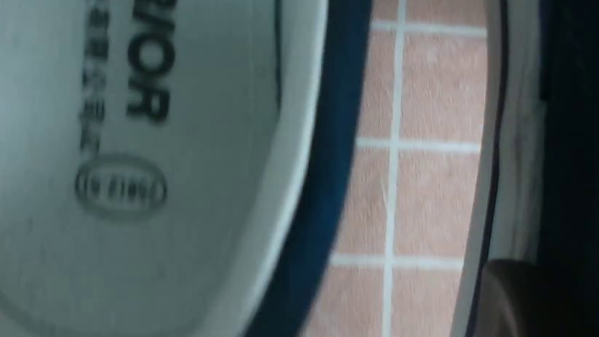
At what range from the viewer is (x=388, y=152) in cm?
22.7

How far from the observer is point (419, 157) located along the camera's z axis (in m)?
0.229

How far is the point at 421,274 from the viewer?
0.755ft

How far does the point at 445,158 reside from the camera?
23.0 centimetres

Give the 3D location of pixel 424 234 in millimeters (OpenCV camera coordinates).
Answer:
(43, 23, 230)

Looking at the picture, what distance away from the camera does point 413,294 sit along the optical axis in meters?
0.230

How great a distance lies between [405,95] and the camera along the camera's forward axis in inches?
8.94

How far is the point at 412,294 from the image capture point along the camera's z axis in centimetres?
23.0

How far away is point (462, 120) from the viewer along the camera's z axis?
22.8 cm

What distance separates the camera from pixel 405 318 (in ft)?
0.754

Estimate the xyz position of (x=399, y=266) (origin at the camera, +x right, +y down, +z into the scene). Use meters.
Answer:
(0.034, 0.033, 0.229)
